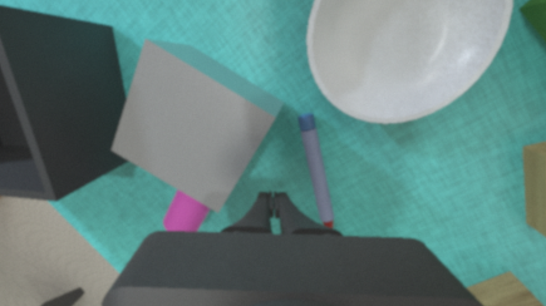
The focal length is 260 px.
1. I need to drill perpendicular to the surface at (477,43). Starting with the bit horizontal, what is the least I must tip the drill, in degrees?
Approximately 40 deg
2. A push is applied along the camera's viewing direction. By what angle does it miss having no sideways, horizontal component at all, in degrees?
Approximately 20 deg
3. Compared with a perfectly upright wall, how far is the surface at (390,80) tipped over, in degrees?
Approximately 83 deg
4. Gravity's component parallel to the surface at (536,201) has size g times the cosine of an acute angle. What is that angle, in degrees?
Approximately 0 deg
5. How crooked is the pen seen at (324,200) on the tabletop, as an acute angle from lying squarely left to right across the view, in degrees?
Approximately 75 deg
